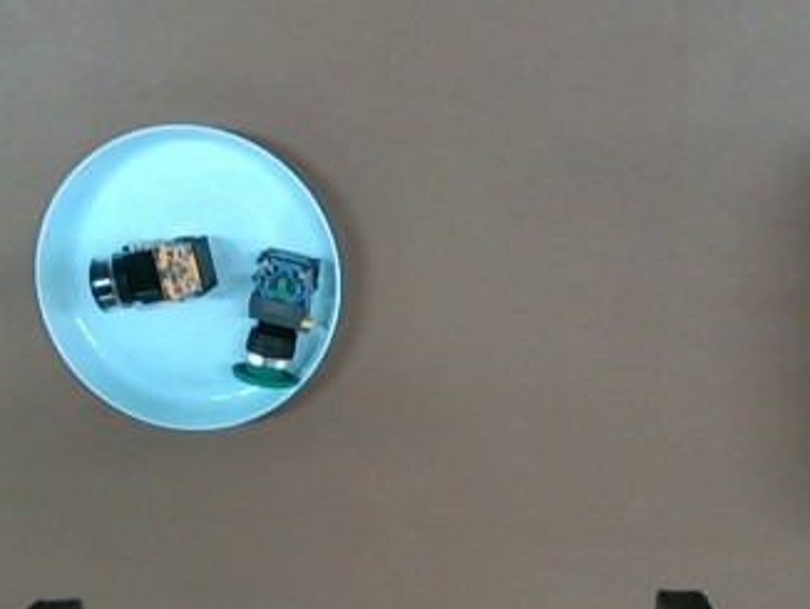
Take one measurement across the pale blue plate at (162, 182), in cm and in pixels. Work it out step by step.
True size: about 18.4 cm
Edges: (84, 382), (291, 175)
Size in pixels = sqrt((291 - 84)^2 + (382 - 175)^2) = 293 px
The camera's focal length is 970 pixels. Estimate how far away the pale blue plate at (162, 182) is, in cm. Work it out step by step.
Depth = focal length * true size / size in pixels = 970 * 18.4 / 293 = 60.9 cm
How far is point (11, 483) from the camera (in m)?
0.62
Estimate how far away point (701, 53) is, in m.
0.55
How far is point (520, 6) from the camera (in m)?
0.55
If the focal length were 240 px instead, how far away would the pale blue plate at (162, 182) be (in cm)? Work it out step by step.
Depth = focal length * true size / size in pixels = 240 * 18.4 / 293 = 15.1 cm
